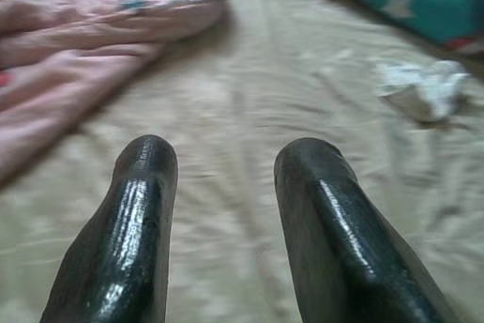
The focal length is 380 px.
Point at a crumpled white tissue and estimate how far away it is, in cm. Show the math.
Pixel: (423, 89)
Endpoints: (377, 92), (462, 91)
Size in pixels = sqrt((462 - 377)^2 + (92 - 91)^2) = 85 px
Real size: about 14.7 cm
Depth = focal length * real size / size in pixels = 380 * 14.7 / 85 = 65.7 cm
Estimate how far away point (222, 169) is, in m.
0.476
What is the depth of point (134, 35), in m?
0.579
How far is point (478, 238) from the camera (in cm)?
45.3
